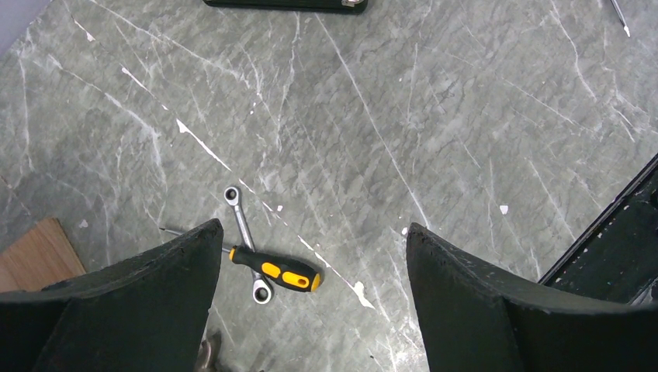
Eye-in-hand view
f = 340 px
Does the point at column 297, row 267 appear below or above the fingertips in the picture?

below

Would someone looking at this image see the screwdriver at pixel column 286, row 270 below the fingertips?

yes

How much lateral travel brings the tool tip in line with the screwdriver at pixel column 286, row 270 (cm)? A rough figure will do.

left: 4

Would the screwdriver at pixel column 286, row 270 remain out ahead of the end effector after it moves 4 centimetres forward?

yes

